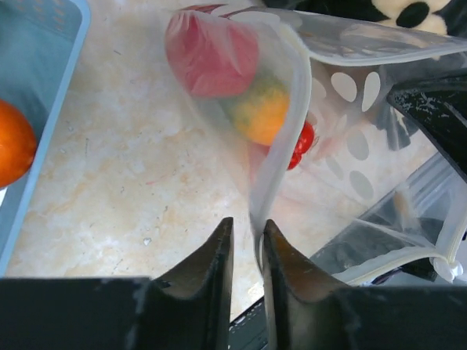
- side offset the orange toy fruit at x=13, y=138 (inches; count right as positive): -7
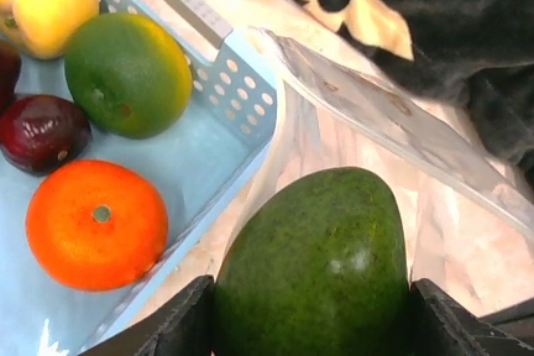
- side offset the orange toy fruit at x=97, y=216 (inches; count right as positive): -5
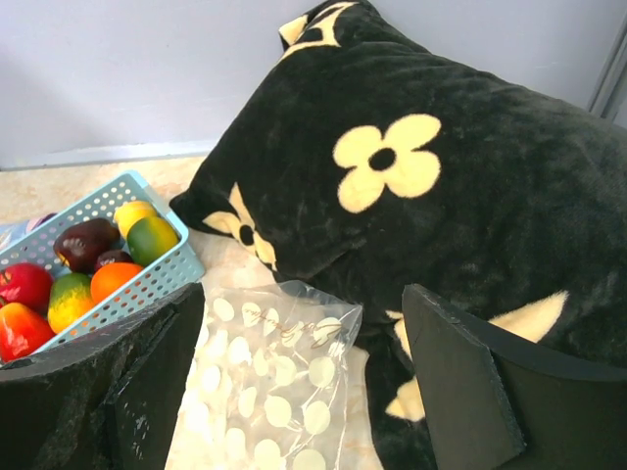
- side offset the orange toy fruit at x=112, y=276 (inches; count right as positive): -10
